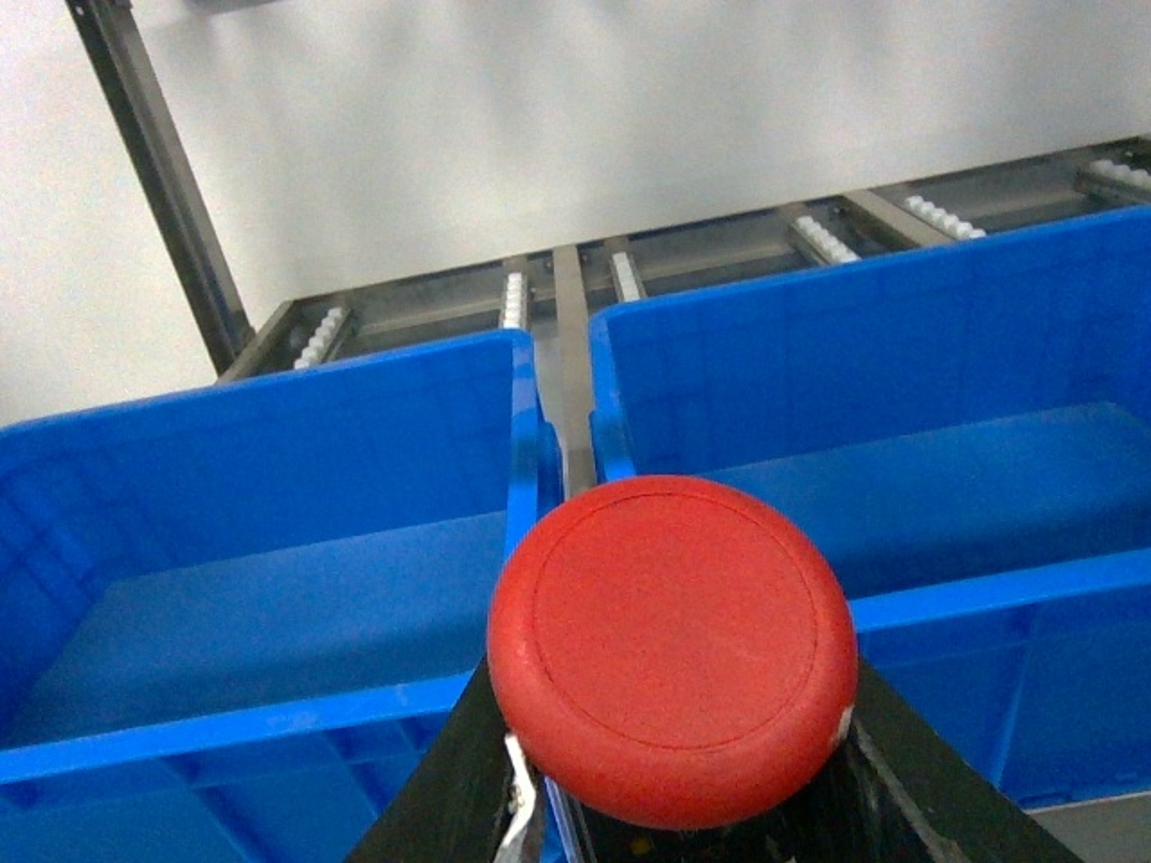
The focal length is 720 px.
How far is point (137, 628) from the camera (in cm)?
57.3
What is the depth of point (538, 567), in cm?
7.2
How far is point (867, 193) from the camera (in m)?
1.092
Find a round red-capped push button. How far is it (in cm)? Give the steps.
Location: (673, 637)
Opposite edges: (490, 652), (855, 652)
Size in pixels = 855 - 490 = 365 px
Real size ≈ 3.5 cm
Distance = focal length × real size / size in pixels = 720 × 3.5 / 365 = 6.9 cm
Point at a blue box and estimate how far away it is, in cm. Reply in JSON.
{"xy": [937, 405], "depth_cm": 58.1}
